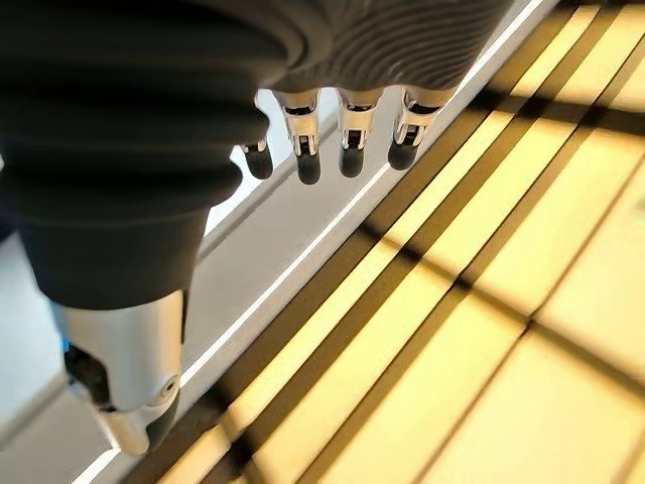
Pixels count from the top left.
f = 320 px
Operator: Distance of the spot at (147, 431) relative to the spot at (167, 413) (inches)? Answer in JSON.
Robot: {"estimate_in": 0.2}
Operator: Hey, which is nearer the camera, the spot at (37, 51) or the spot at (147, 431)? Answer in JSON.
Robot: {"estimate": "spot at (37, 51)"}
Operator: At what distance from the camera does the spot at (184, 277) appear (inches)? Answer in JSON.
Robot: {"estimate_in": 2.5}
